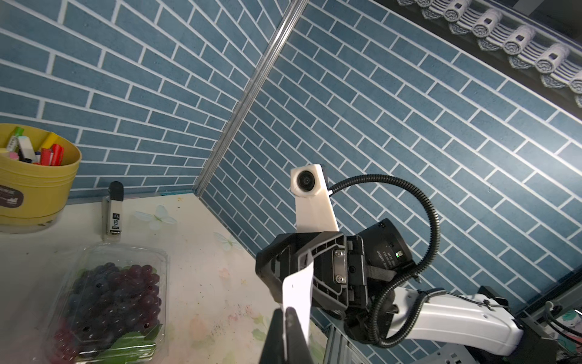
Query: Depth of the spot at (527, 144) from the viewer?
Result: 20.2 in
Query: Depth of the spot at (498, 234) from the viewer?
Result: 21.5 in
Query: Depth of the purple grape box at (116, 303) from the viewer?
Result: 12.6 in
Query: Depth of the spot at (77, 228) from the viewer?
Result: 17.6 in
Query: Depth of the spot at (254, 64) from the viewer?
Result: 27.8 in
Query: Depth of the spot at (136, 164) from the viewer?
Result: 23.1 in
